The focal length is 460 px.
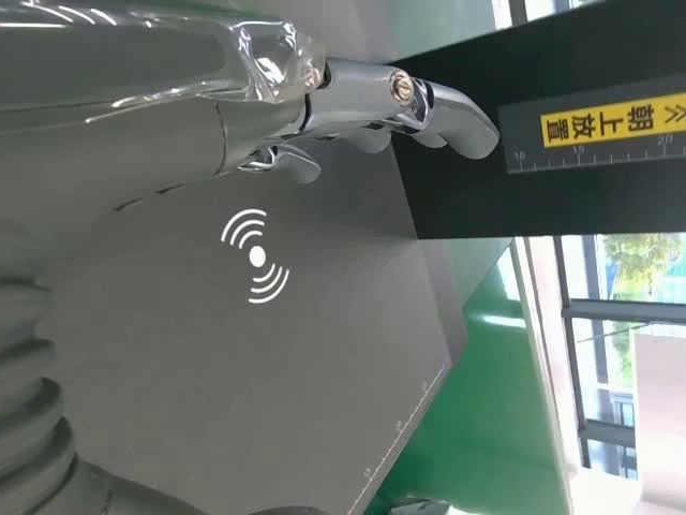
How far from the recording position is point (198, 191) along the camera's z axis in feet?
0.64

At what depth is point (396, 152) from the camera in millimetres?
300

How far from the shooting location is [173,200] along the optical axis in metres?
0.19

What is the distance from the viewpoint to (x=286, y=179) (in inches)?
9.21
